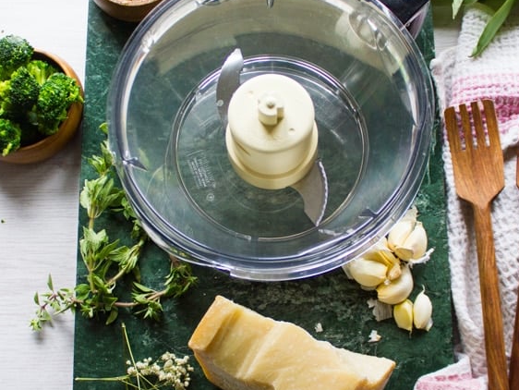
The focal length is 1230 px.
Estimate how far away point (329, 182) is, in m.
0.911
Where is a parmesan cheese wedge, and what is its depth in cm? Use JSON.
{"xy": [288, 373], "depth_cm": 83.8}
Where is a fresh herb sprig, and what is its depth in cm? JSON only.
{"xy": [110, 261], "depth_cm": 92.2}
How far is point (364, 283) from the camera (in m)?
0.911
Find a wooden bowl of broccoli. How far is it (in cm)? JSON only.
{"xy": [23, 103], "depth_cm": 90.6}
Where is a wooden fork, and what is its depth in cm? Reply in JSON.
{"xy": [479, 194], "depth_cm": 91.9}
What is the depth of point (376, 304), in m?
0.920
